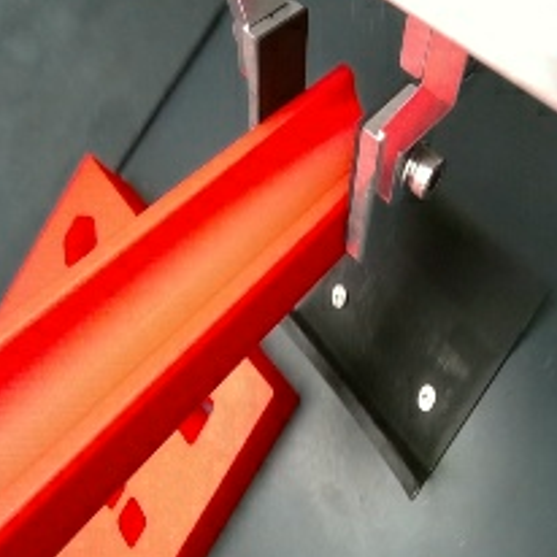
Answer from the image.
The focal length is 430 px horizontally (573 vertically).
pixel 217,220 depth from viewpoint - 14 centimeters
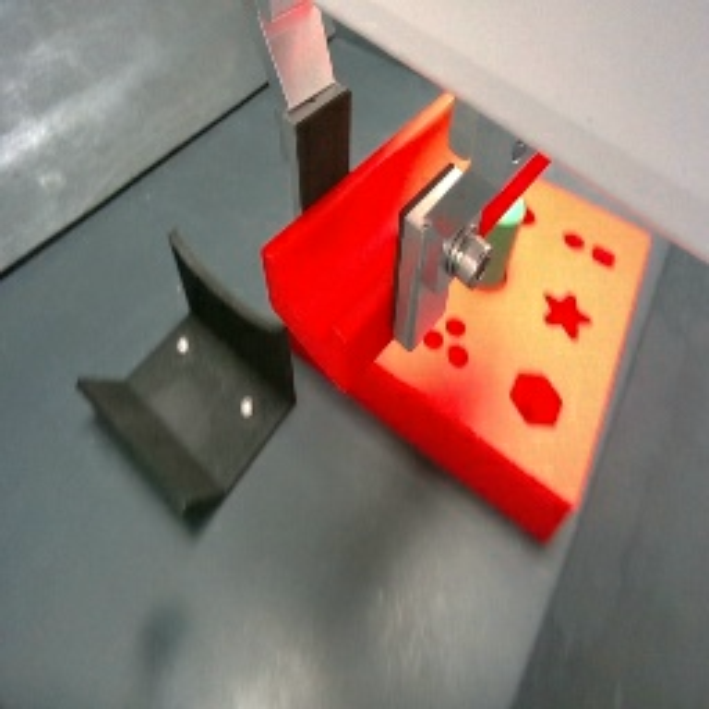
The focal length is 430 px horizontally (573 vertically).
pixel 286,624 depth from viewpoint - 27 centimeters
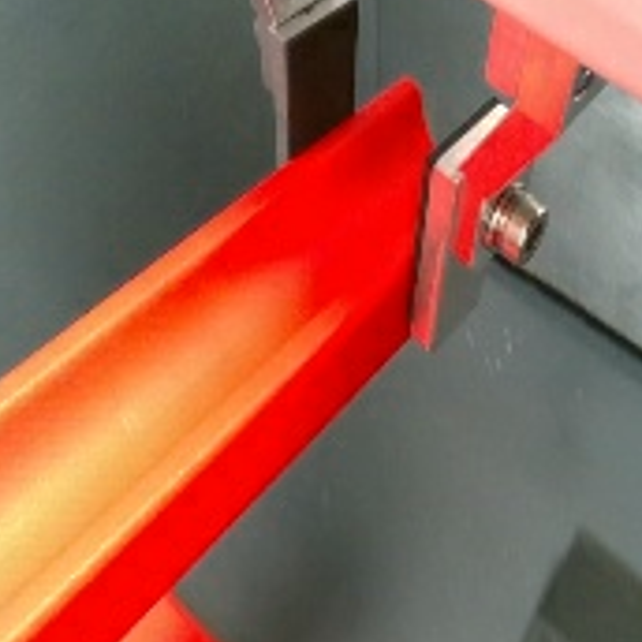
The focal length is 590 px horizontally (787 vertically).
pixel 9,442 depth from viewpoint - 10 centimeters
